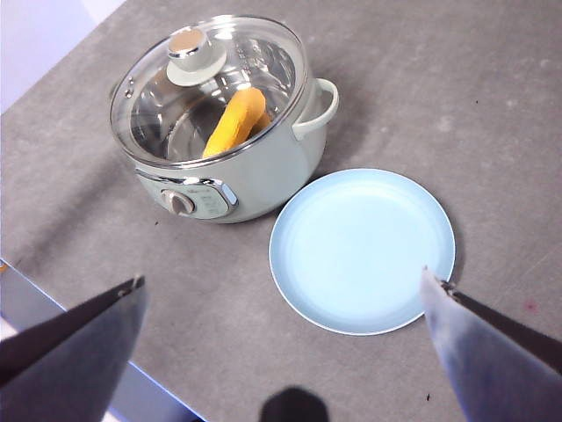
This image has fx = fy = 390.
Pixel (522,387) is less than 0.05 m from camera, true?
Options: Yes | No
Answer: No
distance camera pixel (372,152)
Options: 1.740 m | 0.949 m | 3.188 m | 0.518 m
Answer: 0.518 m
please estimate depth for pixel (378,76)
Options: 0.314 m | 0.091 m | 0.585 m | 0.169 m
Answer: 0.585 m
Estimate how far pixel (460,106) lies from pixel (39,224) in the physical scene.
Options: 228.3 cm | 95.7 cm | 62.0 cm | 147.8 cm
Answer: 62.0 cm
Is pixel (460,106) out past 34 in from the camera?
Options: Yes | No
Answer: No
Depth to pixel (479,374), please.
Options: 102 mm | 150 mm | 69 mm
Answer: 102 mm
